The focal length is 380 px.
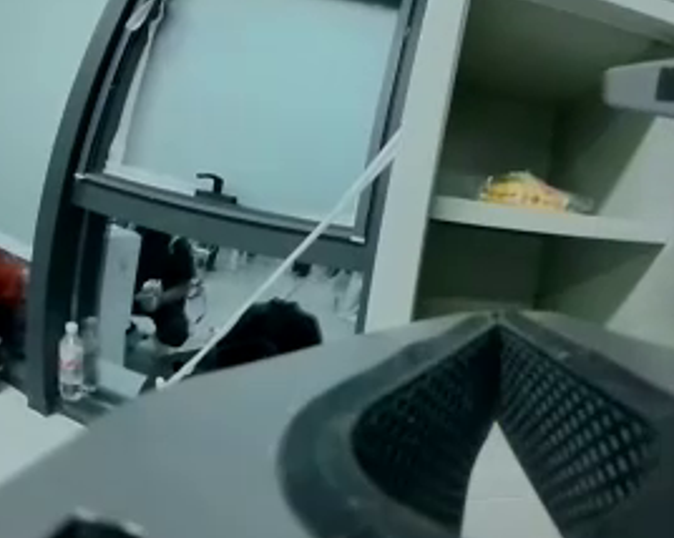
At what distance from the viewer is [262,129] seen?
1.048 meters

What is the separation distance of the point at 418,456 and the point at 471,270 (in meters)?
0.611

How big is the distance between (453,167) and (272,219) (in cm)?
52.0

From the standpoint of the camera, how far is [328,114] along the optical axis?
3.339ft

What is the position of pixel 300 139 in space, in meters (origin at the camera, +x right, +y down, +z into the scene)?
(-0.112, -0.342, 1.035)

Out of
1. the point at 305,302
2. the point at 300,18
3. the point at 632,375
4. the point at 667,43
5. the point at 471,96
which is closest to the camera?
the point at 632,375

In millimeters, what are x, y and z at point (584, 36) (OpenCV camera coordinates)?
(254, -240, 289)

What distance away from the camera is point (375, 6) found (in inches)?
37.72

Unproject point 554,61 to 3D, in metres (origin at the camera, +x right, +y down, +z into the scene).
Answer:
(0.272, -0.261, 0.382)

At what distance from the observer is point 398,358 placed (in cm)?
9.5

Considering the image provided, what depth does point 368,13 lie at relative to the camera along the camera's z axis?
0.965m

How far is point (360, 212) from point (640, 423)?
0.948m

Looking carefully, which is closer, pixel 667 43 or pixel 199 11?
pixel 667 43

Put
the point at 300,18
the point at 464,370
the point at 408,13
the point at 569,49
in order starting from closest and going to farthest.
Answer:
1. the point at 464,370
2. the point at 569,49
3. the point at 408,13
4. the point at 300,18

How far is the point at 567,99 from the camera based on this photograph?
52.3 centimetres

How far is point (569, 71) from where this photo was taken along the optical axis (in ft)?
1.310

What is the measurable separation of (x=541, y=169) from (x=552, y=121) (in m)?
0.101

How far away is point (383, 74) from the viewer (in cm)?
98.1

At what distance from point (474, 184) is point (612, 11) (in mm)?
421

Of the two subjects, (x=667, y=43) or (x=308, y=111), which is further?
(x=308, y=111)

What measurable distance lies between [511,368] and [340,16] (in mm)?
1158

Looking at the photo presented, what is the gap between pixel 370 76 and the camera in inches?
38.91
